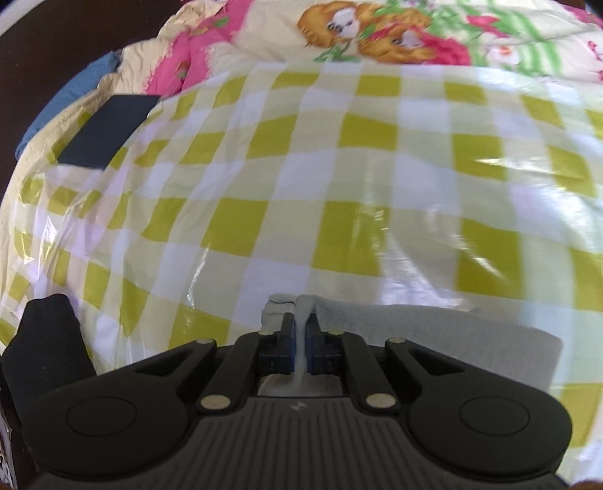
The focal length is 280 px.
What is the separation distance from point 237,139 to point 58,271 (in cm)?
34.8

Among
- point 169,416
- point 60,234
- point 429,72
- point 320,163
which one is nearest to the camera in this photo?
point 169,416

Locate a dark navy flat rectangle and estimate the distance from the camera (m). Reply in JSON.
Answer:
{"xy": [107, 130], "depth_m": 0.453}

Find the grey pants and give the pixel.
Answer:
[433, 328]

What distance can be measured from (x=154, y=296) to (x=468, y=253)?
28.1 centimetres

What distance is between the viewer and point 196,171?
1.036 ft

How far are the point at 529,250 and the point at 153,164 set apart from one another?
1.493 feet

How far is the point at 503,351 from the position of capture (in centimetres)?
11.4

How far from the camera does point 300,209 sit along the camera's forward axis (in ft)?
0.786

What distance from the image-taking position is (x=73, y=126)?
420 mm

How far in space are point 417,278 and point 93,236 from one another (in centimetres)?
41.0

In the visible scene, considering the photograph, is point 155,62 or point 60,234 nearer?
point 60,234

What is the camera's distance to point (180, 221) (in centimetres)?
28.4

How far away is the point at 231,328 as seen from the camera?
21.9 cm

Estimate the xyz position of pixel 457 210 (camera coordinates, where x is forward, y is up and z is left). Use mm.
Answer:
(187, 31, -121)

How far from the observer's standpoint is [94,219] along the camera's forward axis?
34.5 centimetres

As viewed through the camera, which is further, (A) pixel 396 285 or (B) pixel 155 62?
(B) pixel 155 62

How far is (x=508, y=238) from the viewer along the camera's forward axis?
169 mm

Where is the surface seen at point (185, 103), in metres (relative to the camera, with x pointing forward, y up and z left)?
(0.415, 0.259, 0.195)
